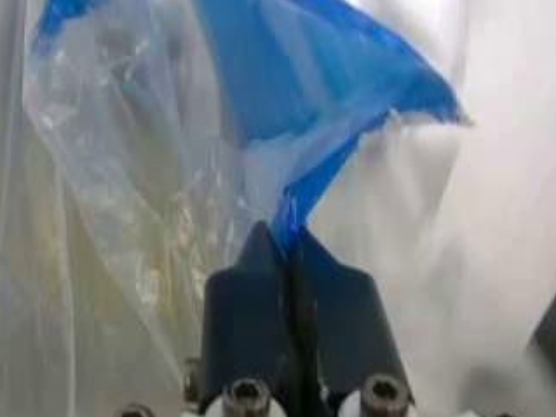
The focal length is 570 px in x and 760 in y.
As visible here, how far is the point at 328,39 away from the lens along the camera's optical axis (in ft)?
0.425

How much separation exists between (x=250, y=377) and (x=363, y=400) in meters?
0.018

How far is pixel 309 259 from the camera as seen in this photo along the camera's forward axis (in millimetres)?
126

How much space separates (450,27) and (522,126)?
190 millimetres

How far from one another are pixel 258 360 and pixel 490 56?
34.8cm

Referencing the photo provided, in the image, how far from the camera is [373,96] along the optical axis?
12.9 cm

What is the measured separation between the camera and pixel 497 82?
41.8cm

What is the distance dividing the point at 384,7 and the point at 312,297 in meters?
0.179

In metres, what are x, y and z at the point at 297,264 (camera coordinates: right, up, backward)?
(0.004, -0.009, -0.125)

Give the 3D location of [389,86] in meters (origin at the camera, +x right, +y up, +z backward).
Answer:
(0.024, 0.020, -0.128)

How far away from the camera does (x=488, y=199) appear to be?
48.1 cm

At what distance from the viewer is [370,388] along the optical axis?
3.58 inches

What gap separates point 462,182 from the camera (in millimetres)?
454

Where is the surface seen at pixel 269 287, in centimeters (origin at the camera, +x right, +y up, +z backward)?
(-0.2, -1.2, -11.8)

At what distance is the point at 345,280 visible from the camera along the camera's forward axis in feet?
0.394

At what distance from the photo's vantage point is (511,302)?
1.923ft
